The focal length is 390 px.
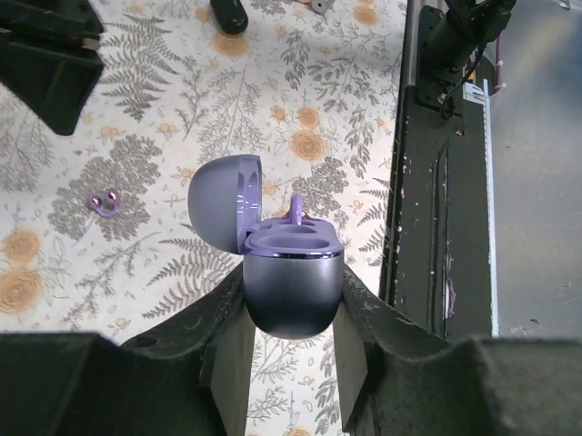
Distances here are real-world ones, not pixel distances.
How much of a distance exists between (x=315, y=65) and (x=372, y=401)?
1.694ft

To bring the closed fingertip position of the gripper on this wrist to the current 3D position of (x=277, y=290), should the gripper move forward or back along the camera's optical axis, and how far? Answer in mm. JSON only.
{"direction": "back", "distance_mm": 52}

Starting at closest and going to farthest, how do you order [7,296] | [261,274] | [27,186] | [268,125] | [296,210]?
[261,274] → [296,210] → [7,296] → [27,186] → [268,125]

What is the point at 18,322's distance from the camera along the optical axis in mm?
335

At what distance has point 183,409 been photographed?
0.185 ft

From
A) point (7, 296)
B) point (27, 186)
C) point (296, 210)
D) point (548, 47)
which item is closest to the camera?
point (296, 210)

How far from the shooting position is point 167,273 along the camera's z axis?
378 mm

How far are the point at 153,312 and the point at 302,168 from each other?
8.77 inches

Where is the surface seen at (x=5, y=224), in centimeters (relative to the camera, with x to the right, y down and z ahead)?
(-26.3, 0.6, 36.3)

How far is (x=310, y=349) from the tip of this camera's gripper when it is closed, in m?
0.256

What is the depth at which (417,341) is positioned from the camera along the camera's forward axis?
0.241 ft

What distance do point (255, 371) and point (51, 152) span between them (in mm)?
298

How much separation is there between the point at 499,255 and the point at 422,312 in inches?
5.26

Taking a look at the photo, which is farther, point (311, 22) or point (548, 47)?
point (548, 47)

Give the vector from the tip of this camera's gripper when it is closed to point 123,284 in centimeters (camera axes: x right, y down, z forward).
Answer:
(-15.7, 4.2, 21.6)

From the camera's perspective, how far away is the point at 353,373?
0.266ft

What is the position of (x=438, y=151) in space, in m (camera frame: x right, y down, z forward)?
(0.195, -0.088, 0.510)

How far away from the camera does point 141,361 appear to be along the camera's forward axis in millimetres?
43

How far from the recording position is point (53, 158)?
39.6 centimetres

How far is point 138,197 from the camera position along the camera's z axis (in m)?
0.400

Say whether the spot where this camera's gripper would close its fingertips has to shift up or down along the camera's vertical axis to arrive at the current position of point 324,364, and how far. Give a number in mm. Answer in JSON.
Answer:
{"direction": "down", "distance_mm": 123}

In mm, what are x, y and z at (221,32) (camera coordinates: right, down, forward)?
(-90, -240, 508)

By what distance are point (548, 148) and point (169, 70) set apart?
0.536 meters

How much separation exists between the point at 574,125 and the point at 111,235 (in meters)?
0.670

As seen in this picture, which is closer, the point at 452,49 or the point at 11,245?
the point at 11,245

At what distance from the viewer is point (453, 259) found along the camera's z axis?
45.1cm

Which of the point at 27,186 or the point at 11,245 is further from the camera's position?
the point at 27,186
